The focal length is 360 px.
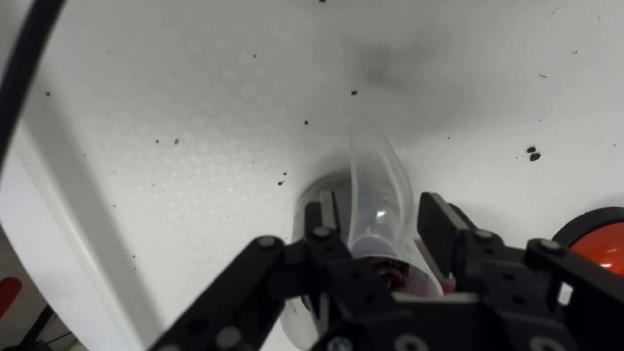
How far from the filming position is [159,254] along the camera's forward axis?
273 millimetres

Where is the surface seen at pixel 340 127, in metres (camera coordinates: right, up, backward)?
(0.018, 0.031, -0.225)

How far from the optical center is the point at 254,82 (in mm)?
208

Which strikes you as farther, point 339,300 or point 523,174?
point 523,174

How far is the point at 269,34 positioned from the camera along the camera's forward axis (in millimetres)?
195

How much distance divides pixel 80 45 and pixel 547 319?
0.234 meters

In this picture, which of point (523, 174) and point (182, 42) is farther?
point (523, 174)

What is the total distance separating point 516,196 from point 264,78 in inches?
7.66

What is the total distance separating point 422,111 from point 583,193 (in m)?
0.143

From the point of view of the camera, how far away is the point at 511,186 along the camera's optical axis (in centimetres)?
25.3

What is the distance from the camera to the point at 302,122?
0.729ft

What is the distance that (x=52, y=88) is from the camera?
0.669 feet

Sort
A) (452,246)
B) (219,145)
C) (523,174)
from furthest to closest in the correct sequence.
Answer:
(523,174), (219,145), (452,246)

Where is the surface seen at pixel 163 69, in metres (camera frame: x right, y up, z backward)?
(-0.084, 0.060, -0.202)

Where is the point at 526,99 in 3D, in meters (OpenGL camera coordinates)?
(0.133, 0.047, -0.221)

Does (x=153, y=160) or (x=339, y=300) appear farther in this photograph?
(x=153, y=160)

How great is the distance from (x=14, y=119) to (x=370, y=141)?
0.661ft

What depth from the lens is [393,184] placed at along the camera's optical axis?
24.2cm

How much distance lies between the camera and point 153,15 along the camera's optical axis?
0.616ft

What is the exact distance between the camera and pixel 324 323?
0.370 feet

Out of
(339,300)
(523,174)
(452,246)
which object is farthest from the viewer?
(523,174)

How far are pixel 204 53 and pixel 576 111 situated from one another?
230 mm

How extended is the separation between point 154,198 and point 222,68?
104mm
